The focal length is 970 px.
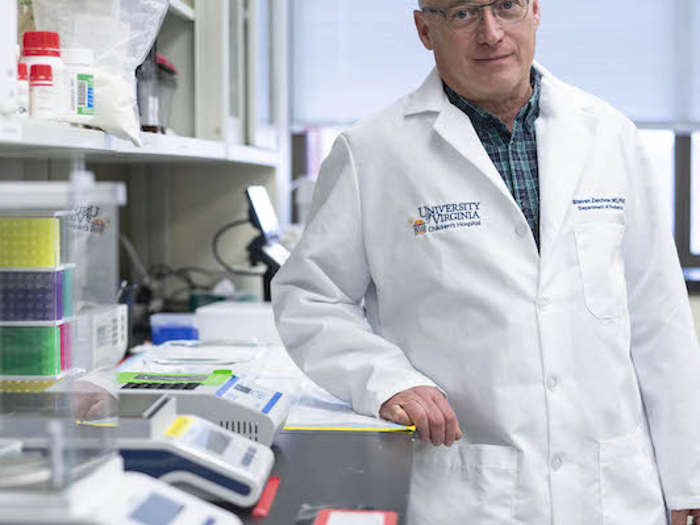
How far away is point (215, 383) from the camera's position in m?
1.63

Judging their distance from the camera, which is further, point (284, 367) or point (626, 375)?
point (284, 367)

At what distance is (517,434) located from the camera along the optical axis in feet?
5.40

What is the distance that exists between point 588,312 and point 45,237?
0.93 metres

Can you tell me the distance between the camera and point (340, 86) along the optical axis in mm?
3513

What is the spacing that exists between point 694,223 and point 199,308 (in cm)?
194

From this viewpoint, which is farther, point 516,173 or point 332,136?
point 332,136

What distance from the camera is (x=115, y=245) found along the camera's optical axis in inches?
44.1

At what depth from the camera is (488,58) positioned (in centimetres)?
173

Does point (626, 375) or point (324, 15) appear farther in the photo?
point (324, 15)

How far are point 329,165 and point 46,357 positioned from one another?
79 centimetres

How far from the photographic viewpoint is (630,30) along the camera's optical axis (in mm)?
3421

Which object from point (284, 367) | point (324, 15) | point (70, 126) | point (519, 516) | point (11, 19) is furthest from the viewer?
point (324, 15)

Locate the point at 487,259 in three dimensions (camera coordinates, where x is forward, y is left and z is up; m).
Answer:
(1.67, -0.23, 0.00)

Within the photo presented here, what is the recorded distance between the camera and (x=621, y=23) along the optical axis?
11.2 ft

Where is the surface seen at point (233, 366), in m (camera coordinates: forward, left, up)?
(2.10, 0.25, -0.23)

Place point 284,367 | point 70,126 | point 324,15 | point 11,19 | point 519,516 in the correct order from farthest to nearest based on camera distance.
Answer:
point 324,15
point 284,367
point 519,516
point 70,126
point 11,19

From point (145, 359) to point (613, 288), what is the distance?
980 millimetres

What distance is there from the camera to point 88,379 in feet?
4.28

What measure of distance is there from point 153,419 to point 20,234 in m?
0.30

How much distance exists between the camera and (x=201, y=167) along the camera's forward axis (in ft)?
10.1

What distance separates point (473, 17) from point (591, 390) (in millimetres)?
687

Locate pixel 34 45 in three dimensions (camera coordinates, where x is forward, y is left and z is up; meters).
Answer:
(1.34, 0.45, 0.31)
